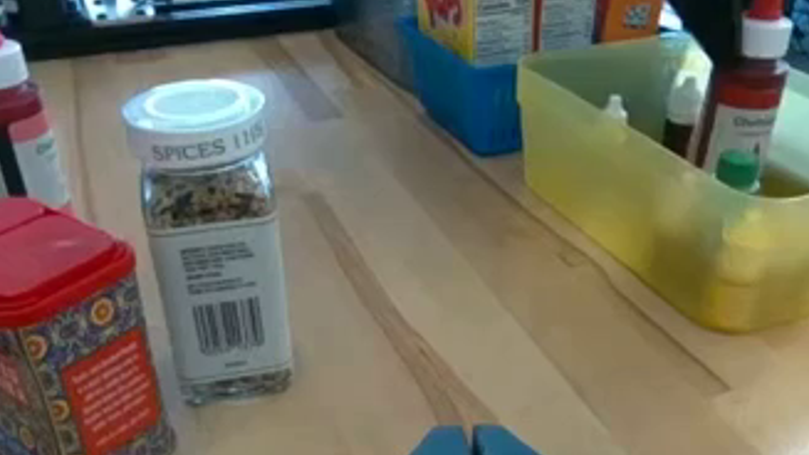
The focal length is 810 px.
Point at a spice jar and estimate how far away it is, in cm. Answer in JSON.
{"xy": [196, 122], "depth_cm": 24.2}
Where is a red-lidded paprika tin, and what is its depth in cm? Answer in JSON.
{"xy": [21, 273], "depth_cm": 22.2}
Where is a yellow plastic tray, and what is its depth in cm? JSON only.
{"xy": [750, 260], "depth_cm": 31.3}
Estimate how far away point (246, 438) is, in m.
0.286
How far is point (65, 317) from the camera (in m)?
0.223
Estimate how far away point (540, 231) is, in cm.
40.5
